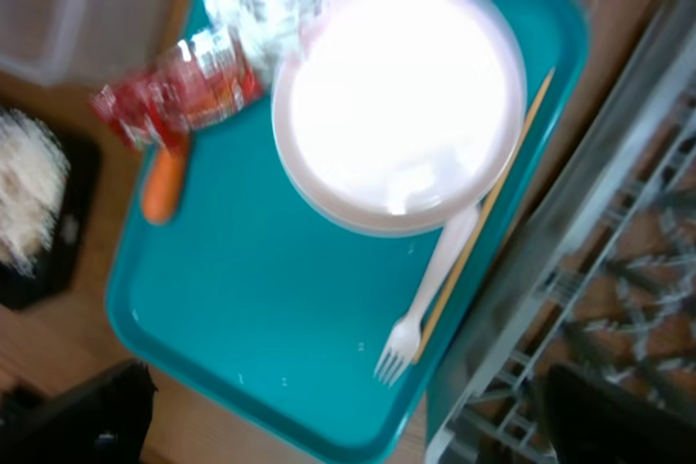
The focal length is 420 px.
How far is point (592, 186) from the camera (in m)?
0.213
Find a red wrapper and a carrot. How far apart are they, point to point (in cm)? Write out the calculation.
Red wrapper: pixel (177, 97), depth ≈ 32.4 cm
Carrot: pixel (165, 178), depth ≈ 35.5 cm
Offset in the image plane ≈ 6.3 cm
Depth offset = 35.5 − 32.4 = 3.1 cm
Total distance = √(offset in the image plane² + depth offset²) = √(6.3² + 3.1²) = 7.0 cm
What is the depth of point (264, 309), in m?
0.369
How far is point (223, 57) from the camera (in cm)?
32.0
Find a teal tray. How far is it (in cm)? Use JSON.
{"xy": [261, 297], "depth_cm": 36.8}
